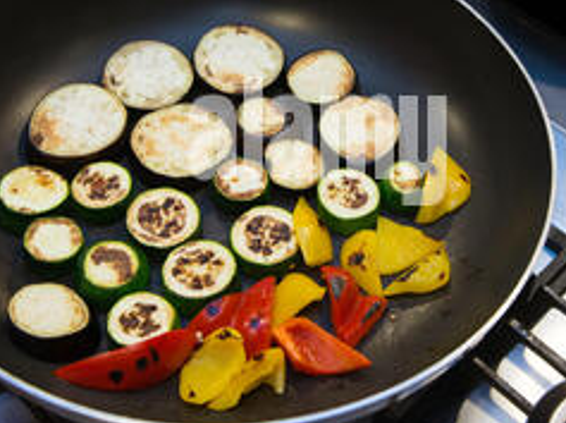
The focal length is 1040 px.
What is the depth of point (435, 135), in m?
0.71
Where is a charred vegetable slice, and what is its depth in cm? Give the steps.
Position in the image: (132, 364)
Endpoints: (60, 378), (197, 345)
Size in pixels = √((197 − 60)² + (378 − 345)²) = 141 px
Physical size ≈ 7.6 cm
Distance from the camera = focal length × physical size ÷ size in pixels = 1040 × 7.6 ÷ 141 = 56.1 cm
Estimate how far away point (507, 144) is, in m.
0.68
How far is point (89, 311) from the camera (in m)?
0.61
